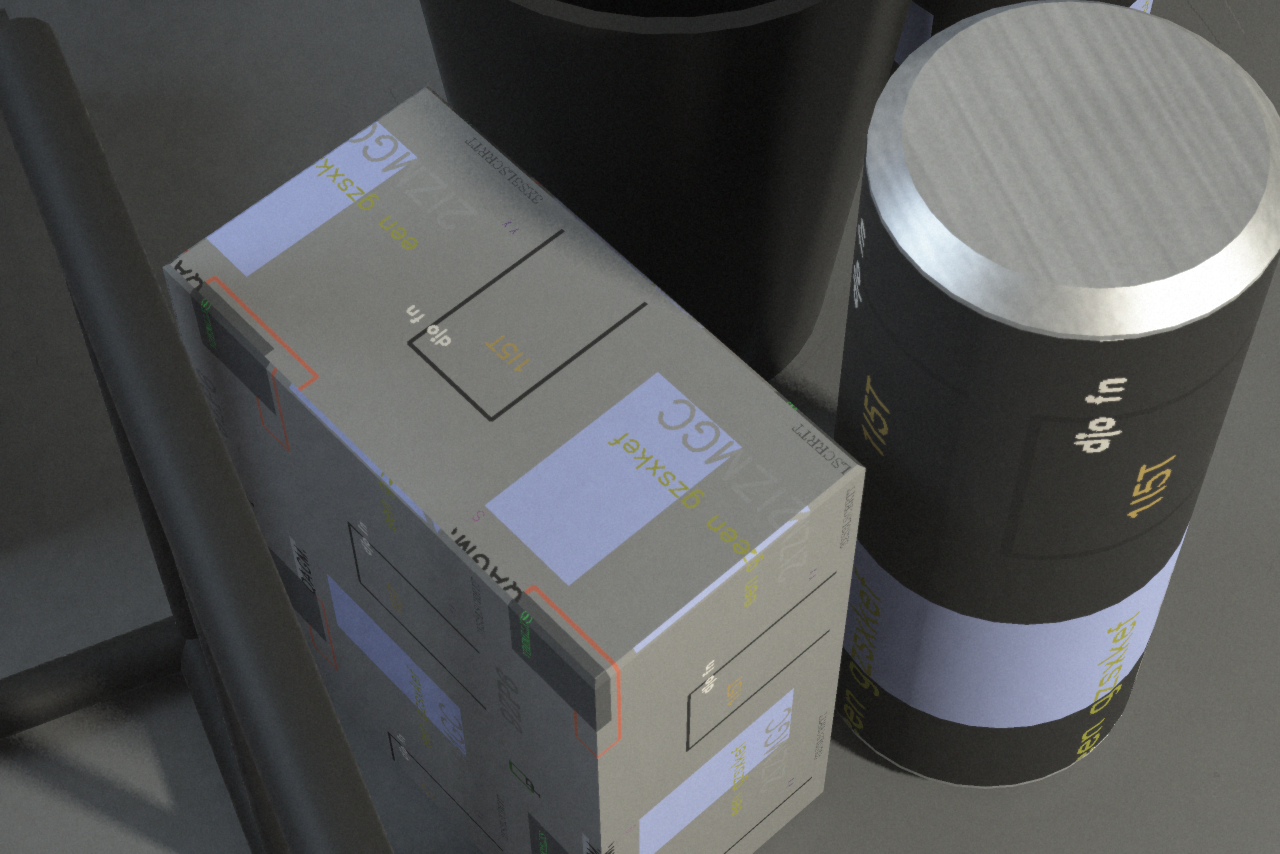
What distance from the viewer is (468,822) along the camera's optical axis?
16.05 inches

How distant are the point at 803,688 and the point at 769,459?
0.053 m

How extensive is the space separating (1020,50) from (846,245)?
0.151 m

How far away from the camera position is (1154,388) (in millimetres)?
320

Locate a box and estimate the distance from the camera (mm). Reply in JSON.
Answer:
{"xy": [525, 500], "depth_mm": 332}

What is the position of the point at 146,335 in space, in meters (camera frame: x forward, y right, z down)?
(0.277, -0.052, -0.010)

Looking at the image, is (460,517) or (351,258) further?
(351,258)

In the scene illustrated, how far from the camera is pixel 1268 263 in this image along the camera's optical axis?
31.5 cm

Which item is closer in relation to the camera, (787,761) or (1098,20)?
(1098,20)

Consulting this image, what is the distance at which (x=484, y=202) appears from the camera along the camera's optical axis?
35.8cm

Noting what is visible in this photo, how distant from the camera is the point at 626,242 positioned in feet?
1.334

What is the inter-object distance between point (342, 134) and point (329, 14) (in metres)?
0.030

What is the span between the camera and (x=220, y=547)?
0.864ft

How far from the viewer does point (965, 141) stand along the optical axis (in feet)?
1.048

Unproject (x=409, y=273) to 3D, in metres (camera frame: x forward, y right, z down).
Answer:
(0.352, -0.031, -0.021)

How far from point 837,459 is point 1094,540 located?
40 mm

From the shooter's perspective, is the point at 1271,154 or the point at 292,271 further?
the point at 292,271

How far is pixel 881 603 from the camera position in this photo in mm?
381
